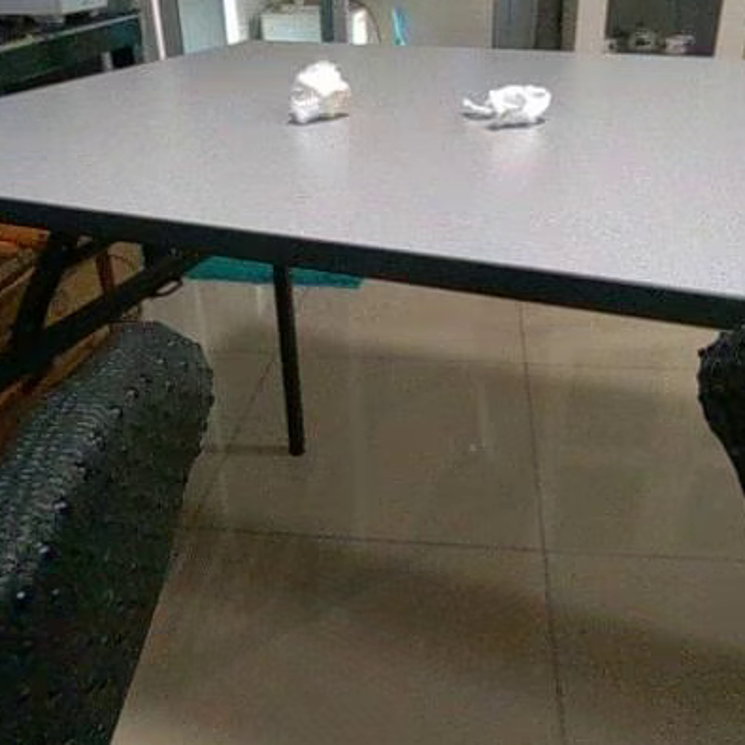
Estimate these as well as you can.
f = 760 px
Q1. Tell me the width of the white tissue at (319, 89) in the real world. Use centimetres.
A1. about 4.8 centimetres

Q2. I'd like the distance from the camera to the white tissue at (319, 89). Use centimetres.
A2. about 61.7 centimetres

